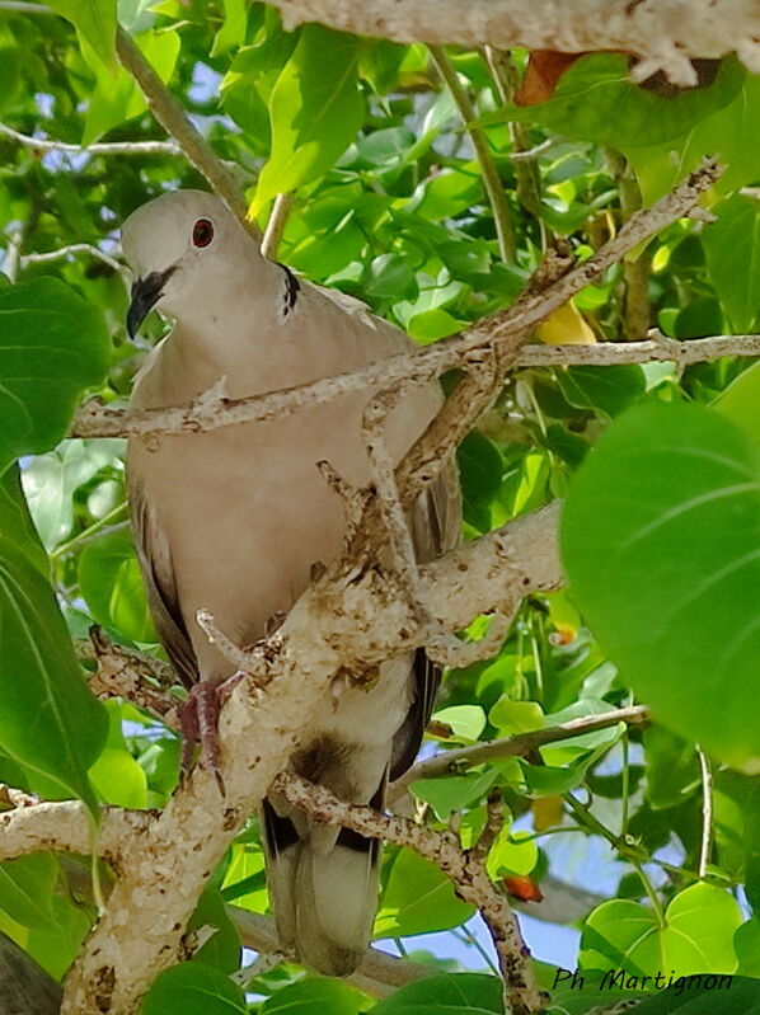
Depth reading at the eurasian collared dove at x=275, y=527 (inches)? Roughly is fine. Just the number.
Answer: 37
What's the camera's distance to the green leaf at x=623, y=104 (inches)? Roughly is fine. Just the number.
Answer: 29
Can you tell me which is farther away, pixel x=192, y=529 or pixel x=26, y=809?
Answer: pixel x=192, y=529
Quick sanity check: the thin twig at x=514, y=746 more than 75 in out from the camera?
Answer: Nope.
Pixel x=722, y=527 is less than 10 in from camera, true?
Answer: Nope.
